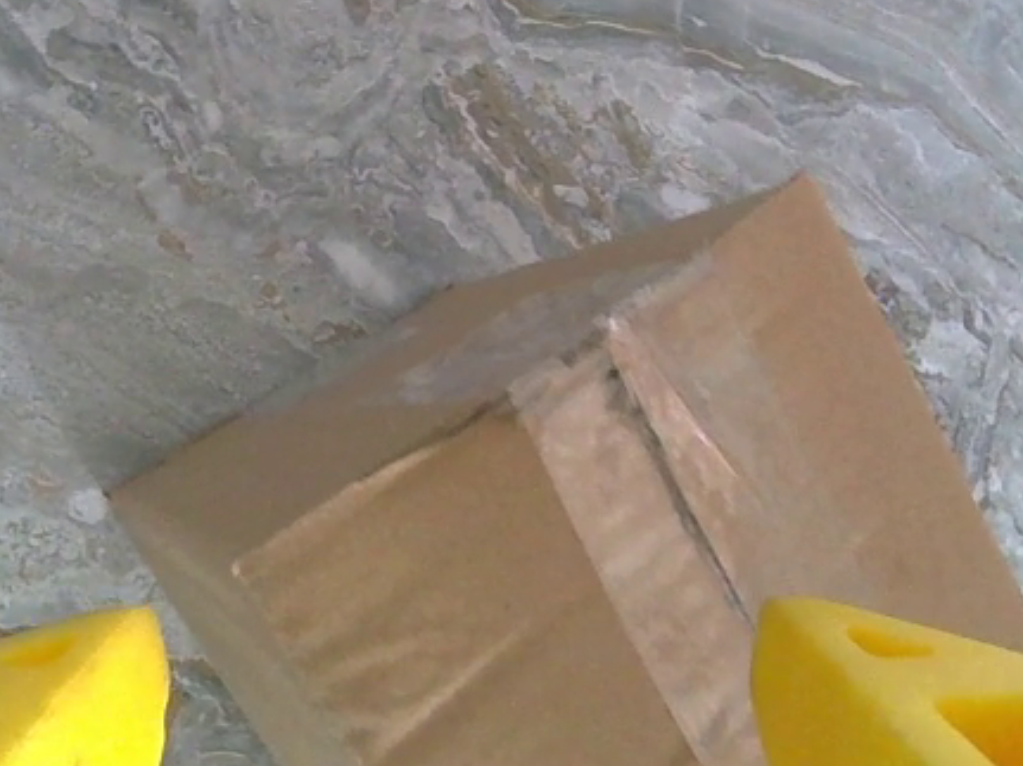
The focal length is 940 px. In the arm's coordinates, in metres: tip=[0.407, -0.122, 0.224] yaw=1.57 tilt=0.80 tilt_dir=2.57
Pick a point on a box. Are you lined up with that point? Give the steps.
Box: pixel (473, 572)
Spot straight below the gripper: (113, 550)
Offset right in the image ≈ 0.024 m
Offset up in the image ≈ 0.004 m
Image right, in the arm's axes = (cos(yaw), sin(yaw)) = (cos(1.57), sin(1.57)) = (0.001, 1.000)
Image up, in the arm's axes = (-sin(yaw), cos(yaw)) = (-1.000, 0.001)
Move = offset right × image right + offset up × image up = 0.024 × (0.001, 1.000) + 0.004 × (-1.000, 0.001) = (-0.004, 0.024) m
Target = tip + move = (0.407, -0.122) + (-0.004, 0.024) = (0.403, -0.098) m
Length of the move = √((-0.004)² + 0.024²) = 0.024 m
Lined up (within 0.02 m)? 0.024 ≥ 0.02, so no
